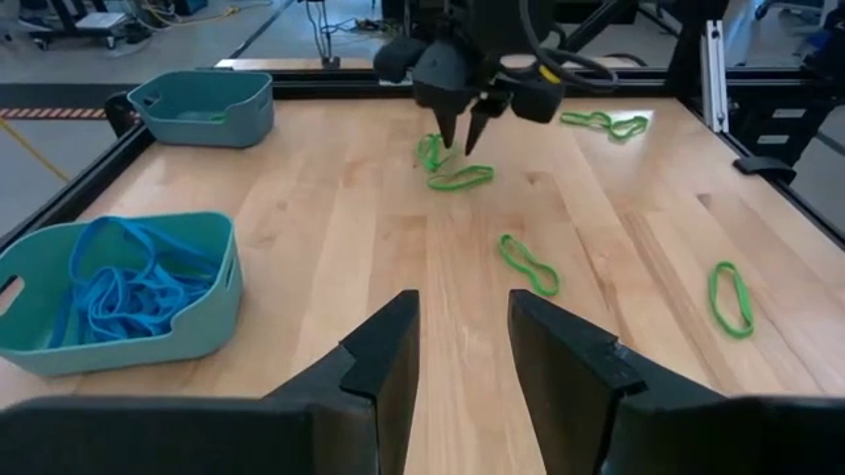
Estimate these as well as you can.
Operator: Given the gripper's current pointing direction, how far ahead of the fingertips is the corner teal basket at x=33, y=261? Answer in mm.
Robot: 184 mm.
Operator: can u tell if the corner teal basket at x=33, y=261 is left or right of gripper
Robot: Left.
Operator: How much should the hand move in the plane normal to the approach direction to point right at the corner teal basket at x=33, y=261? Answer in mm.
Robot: 294 mm left and 63 mm down.
